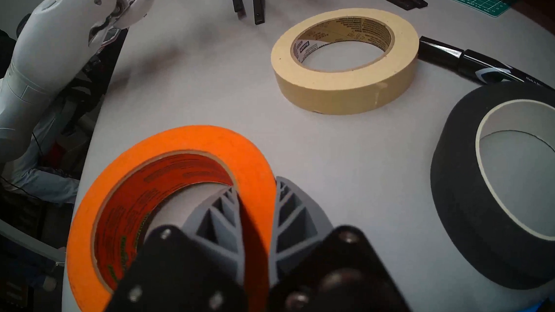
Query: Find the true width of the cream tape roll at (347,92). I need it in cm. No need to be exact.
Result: 10
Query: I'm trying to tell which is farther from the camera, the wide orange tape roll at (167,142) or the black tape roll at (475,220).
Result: wide orange tape roll
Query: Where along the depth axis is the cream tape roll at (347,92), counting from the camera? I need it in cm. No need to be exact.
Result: 15
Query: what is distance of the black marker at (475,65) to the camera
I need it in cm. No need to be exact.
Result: 14
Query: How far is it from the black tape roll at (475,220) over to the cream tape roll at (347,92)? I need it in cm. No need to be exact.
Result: 10
